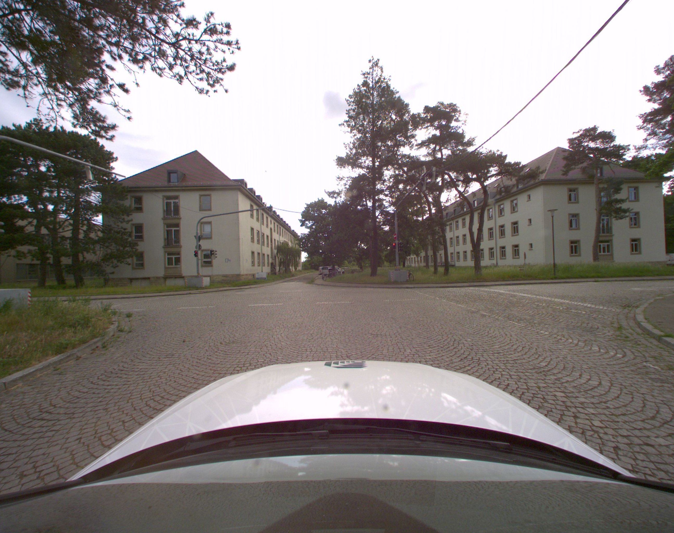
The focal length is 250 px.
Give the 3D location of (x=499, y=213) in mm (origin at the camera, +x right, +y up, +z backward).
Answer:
(26570, 8505, -42382)

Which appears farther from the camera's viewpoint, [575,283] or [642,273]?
[642,273]

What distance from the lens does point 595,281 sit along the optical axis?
709 inches

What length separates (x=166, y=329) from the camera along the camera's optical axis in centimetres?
692

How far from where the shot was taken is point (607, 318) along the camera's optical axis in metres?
6.97

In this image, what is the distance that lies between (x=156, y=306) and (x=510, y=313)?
572 inches

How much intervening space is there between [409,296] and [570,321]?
640 cm

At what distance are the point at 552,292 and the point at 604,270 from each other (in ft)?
46.5

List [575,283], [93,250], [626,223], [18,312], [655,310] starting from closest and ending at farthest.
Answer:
[655,310]
[18,312]
[575,283]
[93,250]
[626,223]

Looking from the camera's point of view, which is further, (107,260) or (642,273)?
(107,260)

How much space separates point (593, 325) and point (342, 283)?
60.7 feet

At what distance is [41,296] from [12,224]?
28.0 meters

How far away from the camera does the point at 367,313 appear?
8.31 m

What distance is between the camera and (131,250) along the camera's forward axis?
92.6 ft

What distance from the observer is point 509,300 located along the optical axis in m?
10.3

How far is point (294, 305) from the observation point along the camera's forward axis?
10421 millimetres

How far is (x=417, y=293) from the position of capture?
13624 millimetres

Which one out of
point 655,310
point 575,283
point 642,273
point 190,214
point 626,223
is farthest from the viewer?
point 626,223

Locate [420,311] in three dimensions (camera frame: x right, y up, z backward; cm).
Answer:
(265, -154, -849)

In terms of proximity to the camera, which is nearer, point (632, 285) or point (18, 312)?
point (18, 312)

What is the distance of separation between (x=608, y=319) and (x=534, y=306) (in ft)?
6.96

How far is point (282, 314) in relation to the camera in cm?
852

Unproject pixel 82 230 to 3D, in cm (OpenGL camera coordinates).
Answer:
(-2770, 358, -2694)
